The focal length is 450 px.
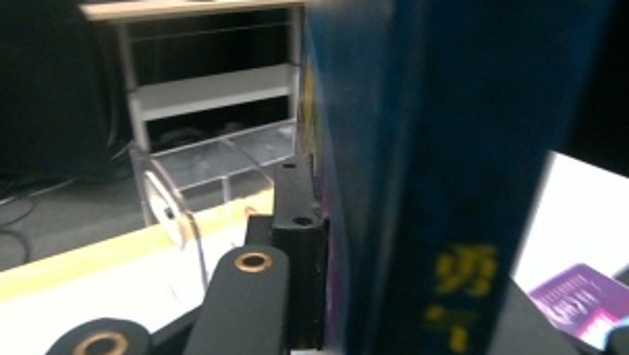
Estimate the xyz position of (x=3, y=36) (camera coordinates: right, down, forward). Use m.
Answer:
(-1.058, -0.479, 1.453)

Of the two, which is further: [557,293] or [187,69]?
[187,69]

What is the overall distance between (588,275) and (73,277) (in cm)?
45.9

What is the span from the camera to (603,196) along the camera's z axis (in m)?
0.567

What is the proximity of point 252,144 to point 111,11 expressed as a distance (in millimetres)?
1148

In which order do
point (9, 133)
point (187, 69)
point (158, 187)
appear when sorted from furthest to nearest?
point (187, 69) > point (9, 133) > point (158, 187)

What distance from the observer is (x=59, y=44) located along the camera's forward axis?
143.1 centimetres

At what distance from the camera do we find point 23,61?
1485mm

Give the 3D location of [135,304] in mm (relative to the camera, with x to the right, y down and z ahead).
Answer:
(-159, 113, 395)

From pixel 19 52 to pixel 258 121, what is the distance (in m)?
1.160

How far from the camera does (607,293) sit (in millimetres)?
357

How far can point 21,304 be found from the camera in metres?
0.392

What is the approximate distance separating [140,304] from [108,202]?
4.964ft

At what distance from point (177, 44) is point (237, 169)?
1.629 m

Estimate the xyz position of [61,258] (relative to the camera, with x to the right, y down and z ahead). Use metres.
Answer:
(-0.268, 0.086, 0.463)

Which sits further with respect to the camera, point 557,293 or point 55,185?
point 55,185

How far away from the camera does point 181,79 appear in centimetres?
195.5

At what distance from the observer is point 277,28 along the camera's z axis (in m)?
2.050

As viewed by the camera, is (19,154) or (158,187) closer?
(158,187)

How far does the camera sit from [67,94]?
1.517 metres

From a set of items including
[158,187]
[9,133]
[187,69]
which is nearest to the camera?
[158,187]

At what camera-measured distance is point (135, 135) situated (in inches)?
71.43

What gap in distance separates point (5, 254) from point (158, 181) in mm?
1497
